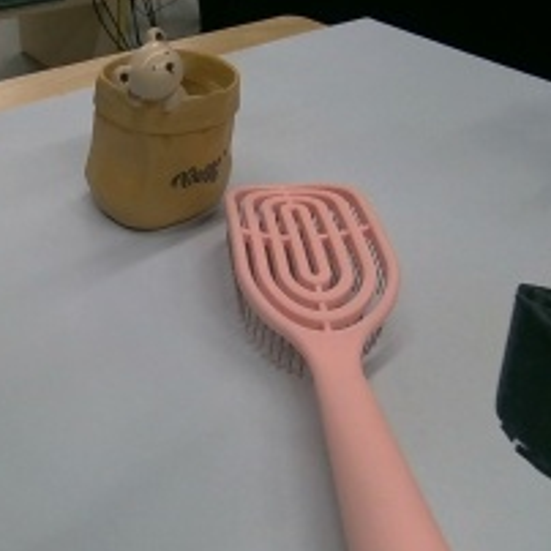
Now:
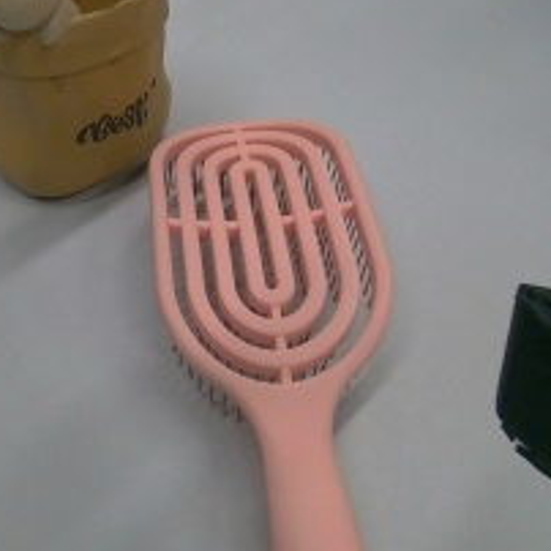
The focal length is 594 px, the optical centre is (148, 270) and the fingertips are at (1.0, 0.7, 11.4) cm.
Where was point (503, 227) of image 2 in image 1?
[482, 271]
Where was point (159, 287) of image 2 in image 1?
[238, 270]
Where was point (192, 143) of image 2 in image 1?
[252, 192]
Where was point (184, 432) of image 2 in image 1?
[249, 376]
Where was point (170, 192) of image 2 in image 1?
[241, 214]
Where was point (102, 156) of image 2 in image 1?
[185, 199]
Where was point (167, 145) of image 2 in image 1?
[235, 191]
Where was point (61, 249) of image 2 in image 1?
[148, 263]
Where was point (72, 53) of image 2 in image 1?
[180, 119]
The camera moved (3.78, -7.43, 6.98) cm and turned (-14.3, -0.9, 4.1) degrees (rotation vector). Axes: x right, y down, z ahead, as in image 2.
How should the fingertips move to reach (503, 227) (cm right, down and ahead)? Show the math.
In image 1: (482, 271)
Lens distortion: small
Without the rotation = (482, 271) rotated by (14.3, 0.9, -4.1) degrees = (501, 93)
Parallax in y = 93 - 227 = -134 px
Pixels from centre = 93 - 270 = -177 px
Depth = (focal length * move down - pixels from centre * move ahead) / parallax = (594 * (-7.43) - (-177) * 6.98) / (-134) = (-4413.42 - (-1235.46)) / (-134) = -3177.96 / (-134) = 23.7 cm
Right of the camera = (x - centre x) * depth / focal length = (503 - 148) * 23.7 / 594 = 14.2 cm
Down from the camera = (y - centre y) * depth / focal length = (227 - 270) * 23.7 / 594 = -1.7 cm
Offset = (right, down, depth) - fingertips = (14.2, -1.7, 23.7) - (1.0, 0.7, 11.4) = (13.2, -2.4, 12.3) cm
Between the fingers? no
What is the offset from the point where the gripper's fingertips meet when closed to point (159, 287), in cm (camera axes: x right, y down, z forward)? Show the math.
In image 1: (238, 270)
Lens distortion: small
Without the rotation = (238, 270) rotated by (14.3, 0.9, -4.1) degrees = (245, 111)
Parallax in y = 111 - 287 = -176 px
Pixels from centre = 111 - 270 = -159 px
Depth = (focal length * move down - pixels from centre * move ahead) / parallax = (594 * (-7.43) - (-159) * 6.98) / (-176) = (-4413.42 - (-1109.82)) / (-176) = -3303.6 / (-176) = 18.8 cm
Right of the camera = (x - centre x) * depth / focal length = (159 - 148) * 18.8 / 594 = 0.3 cm
Down from the camera = (y - centre y) * depth / focal length = (287 - 270) * 18.8 / 594 = 0.5 cm
Offset = (right, down, depth) - fingertips = (0.3, 0.5, 18.8) - (1.0, 0.7, 11.4) = (-0.7, -0.2, 7.4) cm
Between the fingers? no
